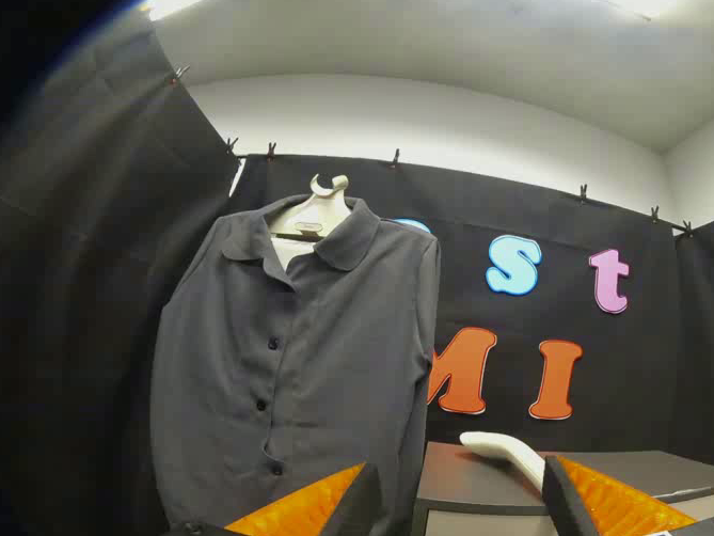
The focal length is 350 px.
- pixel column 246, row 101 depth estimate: 257 cm
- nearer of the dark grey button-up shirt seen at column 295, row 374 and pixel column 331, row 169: The dark grey button-up shirt seen at column 295, row 374
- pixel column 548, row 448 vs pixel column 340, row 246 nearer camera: Pixel column 340, row 246
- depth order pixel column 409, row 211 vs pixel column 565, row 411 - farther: Pixel column 409, row 211
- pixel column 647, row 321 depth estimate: 106 cm
